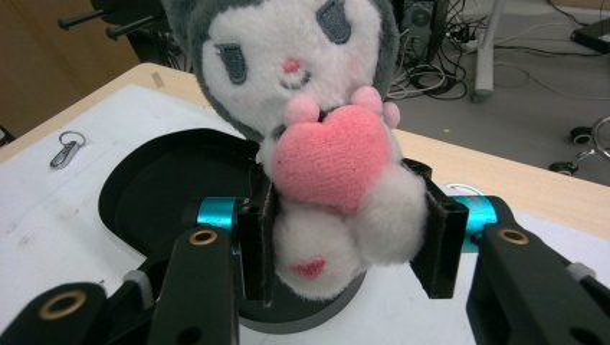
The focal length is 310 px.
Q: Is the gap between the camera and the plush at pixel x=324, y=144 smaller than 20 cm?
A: Yes.
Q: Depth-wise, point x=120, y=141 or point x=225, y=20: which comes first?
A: point x=225, y=20
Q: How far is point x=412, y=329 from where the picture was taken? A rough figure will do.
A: The depth is 23 cm.
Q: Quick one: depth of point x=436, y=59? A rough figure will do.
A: The camera is 159 cm from point x=436, y=59.
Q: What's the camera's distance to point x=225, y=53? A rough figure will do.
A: Estimated at 8 cm.
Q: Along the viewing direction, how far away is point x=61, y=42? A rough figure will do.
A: Estimated at 150 cm.
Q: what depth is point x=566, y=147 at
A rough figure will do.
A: Estimated at 112 cm.
